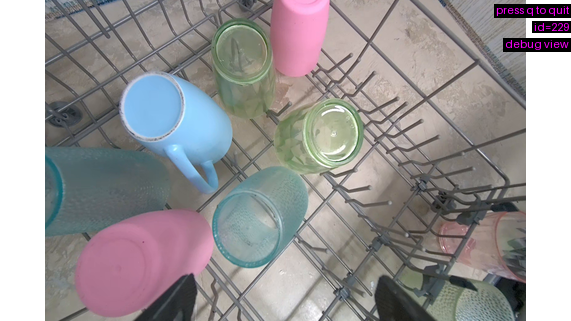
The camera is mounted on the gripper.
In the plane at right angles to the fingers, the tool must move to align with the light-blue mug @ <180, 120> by 8.6 cm to the left and 4.4 cm up.
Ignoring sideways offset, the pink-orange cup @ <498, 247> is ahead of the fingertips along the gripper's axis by 12.2 cm.
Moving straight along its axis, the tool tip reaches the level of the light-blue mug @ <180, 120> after 11.5 cm.
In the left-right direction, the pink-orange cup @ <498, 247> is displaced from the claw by 26.8 cm to the right.
